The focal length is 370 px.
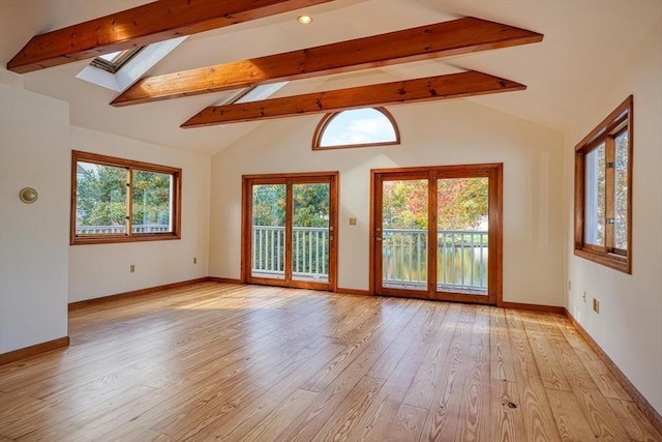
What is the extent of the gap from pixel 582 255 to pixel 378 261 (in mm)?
2575

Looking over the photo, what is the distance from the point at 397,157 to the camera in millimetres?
5348

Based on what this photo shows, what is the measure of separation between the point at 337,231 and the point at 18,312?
385cm

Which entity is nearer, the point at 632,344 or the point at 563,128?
the point at 632,344

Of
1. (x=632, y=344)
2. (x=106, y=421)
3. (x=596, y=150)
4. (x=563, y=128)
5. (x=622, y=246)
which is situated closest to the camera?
(x=106, y=421)

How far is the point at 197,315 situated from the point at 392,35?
138 inches

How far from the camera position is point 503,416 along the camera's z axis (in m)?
2.10

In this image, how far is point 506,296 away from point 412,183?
76.5 inches

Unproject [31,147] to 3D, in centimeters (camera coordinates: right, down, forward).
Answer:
(-238, -58, 296)

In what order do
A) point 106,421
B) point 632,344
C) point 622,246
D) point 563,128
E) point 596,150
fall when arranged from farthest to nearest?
point 563,128 > point 596,150 > point 622,246 > point 632,344 > point 106,421

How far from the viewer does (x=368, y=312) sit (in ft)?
14.7

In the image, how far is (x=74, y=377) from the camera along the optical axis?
255cm

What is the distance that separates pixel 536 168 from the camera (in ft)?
15.3

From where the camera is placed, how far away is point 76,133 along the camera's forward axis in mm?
4492

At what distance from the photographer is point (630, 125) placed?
8.09 feet

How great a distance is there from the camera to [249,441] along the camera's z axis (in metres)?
1.84

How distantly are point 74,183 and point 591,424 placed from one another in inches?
214

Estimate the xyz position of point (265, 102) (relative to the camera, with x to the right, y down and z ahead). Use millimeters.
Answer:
(-847, -1521, 4801)

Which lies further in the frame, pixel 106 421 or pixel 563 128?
pixel 563 128

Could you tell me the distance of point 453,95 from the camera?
151 inches

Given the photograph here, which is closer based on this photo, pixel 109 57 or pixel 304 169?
pixel 109 57

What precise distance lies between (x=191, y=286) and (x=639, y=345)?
573 centimetres

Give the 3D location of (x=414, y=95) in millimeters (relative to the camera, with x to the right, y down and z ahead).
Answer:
(894, -1344, 3996)
